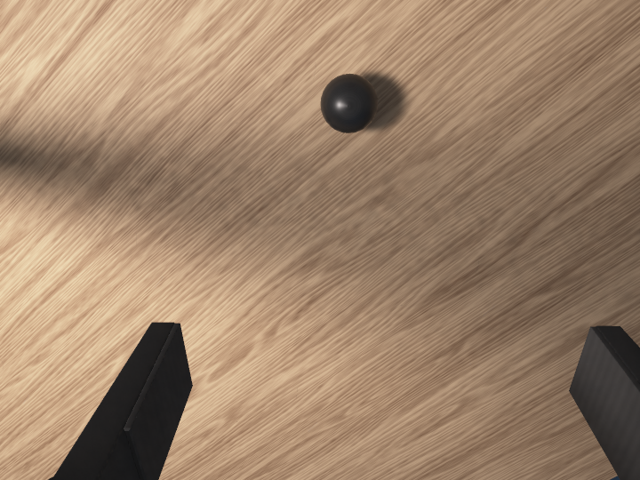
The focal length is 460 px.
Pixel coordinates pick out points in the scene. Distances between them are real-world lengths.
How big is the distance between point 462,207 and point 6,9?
1.294 ft

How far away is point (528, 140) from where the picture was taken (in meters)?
0.37

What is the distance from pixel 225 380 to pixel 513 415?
0.952 ft

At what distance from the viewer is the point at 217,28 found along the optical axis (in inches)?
13.92

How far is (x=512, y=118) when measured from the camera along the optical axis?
36.3 centimetres

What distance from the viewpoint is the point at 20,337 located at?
46.5 centimetres

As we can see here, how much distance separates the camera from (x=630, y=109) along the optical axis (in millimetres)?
355

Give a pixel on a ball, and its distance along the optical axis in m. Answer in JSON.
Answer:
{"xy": [348, 103], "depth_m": 0.326}

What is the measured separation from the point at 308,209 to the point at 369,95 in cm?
11.3

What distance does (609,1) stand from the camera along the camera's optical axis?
33.1cm

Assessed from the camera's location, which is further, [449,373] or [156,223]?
[449,373]

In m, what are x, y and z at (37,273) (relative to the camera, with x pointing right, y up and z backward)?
(-0.267, -0.032, -0.438)

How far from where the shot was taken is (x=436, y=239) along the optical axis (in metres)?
0.40

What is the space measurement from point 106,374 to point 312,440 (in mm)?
224

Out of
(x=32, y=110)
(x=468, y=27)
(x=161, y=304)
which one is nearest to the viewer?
(x=468, y=27)

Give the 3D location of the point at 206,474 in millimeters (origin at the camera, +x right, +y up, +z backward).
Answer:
(-126, -260, -514)

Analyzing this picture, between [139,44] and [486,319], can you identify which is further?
[486,319]

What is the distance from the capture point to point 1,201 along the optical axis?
0.41 metres
